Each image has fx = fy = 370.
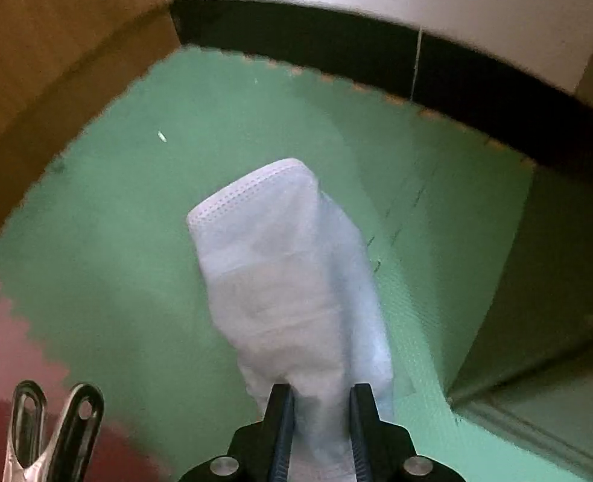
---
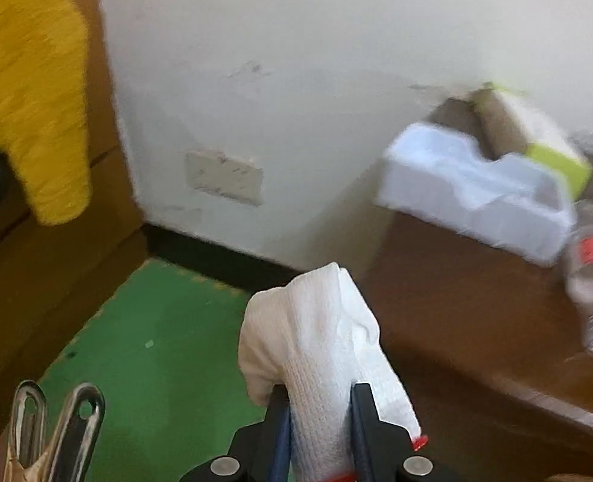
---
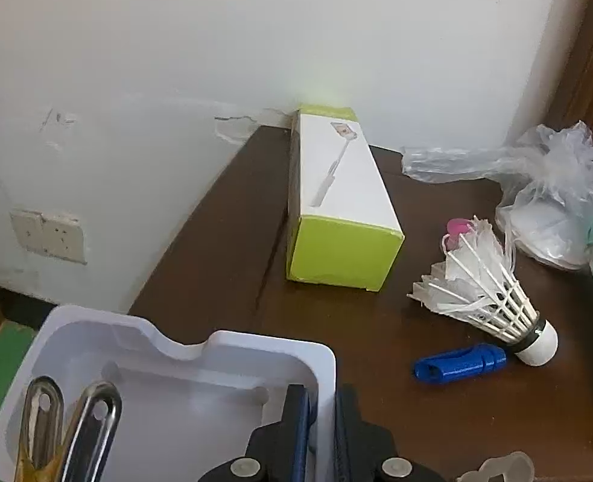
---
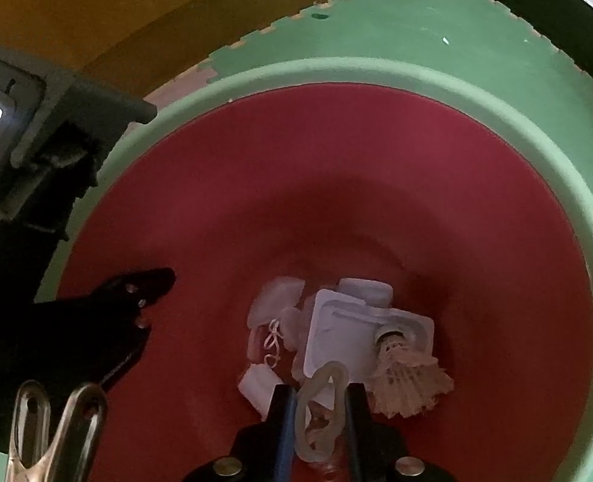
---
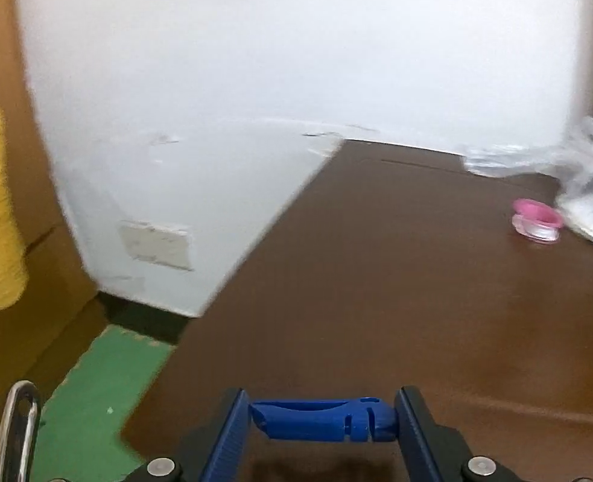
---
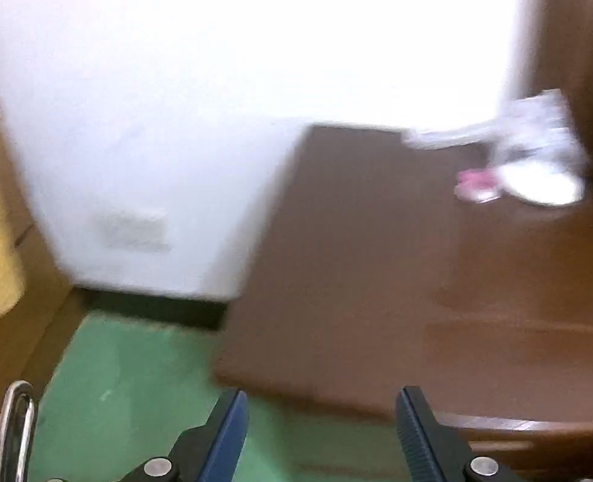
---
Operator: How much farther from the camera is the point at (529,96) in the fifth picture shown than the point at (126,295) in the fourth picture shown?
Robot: 0.163 m
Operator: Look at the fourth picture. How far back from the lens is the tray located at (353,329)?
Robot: about 0.277 m
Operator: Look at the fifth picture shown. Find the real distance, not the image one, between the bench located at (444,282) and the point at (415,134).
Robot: about 0.253 m
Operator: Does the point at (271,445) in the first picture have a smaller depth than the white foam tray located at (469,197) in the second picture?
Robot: yep
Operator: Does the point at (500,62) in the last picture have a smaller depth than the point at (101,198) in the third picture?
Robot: yep
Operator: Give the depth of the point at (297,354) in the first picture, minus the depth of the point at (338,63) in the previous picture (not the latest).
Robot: -0.277 m
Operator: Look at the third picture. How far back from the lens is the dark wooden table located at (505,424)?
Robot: about 0.137 m
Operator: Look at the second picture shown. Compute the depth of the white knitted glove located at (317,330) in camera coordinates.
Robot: about 0.125 m
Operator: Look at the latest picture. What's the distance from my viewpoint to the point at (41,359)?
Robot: about 0.724 m
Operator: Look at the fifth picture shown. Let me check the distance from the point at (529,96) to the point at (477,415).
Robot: about 0.357 m
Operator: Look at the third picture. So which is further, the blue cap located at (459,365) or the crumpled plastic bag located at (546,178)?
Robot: the crumpled plastic bag
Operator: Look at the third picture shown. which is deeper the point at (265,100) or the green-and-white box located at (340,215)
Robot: the point at (265,100)
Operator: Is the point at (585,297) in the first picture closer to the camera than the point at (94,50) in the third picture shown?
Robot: yep
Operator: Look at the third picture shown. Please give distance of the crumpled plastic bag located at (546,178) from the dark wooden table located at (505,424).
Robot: about 0.206 m
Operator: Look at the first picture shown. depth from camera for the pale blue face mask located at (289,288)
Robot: about 0.124 m
